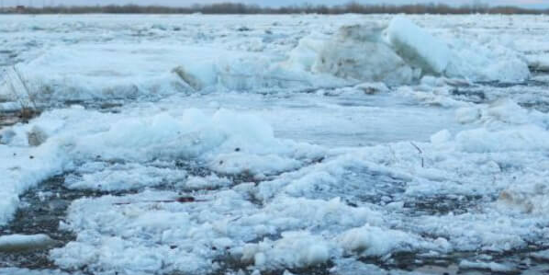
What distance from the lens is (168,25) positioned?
106ft

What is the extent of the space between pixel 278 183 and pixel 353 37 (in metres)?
7.51

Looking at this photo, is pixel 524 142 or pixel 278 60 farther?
pixel 278 60

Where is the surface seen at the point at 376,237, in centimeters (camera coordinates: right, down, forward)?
(46, 45, 363)

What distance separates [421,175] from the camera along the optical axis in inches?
204

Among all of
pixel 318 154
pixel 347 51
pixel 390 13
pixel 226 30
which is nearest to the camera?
pixel 318 154

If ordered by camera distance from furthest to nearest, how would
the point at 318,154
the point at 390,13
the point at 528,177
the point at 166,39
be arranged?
the point at 390,13
the point at 166,39
the point at 318,154
the point at 528,177

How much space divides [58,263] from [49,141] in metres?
2.61

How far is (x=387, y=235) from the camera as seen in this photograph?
3.71 meters

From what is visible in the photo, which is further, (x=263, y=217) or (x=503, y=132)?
(x=503, y=132)

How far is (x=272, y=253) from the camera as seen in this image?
349 cm

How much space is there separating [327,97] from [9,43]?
12498 millimetres

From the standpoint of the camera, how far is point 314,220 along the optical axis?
13.3 feet

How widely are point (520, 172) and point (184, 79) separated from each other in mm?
6211

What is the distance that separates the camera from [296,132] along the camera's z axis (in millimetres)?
7114

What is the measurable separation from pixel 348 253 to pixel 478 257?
0.58 metres

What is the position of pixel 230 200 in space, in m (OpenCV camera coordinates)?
(-0.24, 0.35, 4.45)

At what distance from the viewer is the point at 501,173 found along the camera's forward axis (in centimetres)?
525

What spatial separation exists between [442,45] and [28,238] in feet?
31.9

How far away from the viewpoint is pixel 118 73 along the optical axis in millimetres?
11228

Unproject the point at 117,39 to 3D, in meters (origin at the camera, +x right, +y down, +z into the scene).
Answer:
(-4.09, -2.57, 21.29)

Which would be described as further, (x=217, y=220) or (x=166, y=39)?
(x=166, y=39)

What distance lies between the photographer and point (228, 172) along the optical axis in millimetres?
5320
